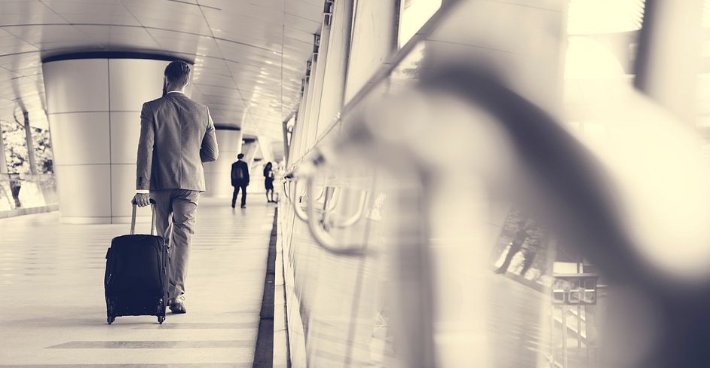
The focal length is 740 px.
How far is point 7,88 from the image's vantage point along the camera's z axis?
70.1 feet

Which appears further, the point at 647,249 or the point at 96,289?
the point at 96,289

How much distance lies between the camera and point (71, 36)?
14884mm

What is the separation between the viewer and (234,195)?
25735 millimetres

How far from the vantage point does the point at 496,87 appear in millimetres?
551

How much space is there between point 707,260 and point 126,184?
684 inches

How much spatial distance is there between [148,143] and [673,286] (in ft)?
16.6

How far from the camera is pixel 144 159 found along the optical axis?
5.11m

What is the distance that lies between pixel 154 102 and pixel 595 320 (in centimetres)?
513

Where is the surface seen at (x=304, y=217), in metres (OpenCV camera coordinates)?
(-0.22, 0.14, 3.15)

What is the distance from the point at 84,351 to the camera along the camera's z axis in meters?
3.97

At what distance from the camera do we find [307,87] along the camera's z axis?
54.8ft

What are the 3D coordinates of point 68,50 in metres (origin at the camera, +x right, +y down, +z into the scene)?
(-6.33, -2.93, 16.32)

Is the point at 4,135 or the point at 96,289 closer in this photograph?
the point at 96,289

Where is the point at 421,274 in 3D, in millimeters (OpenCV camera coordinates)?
(73, 99, 806)

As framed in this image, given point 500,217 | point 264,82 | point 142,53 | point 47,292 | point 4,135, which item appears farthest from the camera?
point 4,135

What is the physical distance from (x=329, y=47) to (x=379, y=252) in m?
5.64

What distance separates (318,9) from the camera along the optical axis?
12.1 m

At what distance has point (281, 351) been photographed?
12.1 ft

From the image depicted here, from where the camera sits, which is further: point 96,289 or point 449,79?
point 96,289

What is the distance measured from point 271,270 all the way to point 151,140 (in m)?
2.91

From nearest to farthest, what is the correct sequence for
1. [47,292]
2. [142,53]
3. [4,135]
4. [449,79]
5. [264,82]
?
[449,79] → [47,292] → [142,53] → [264,82] → [4,135]

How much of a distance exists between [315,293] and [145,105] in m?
3.37
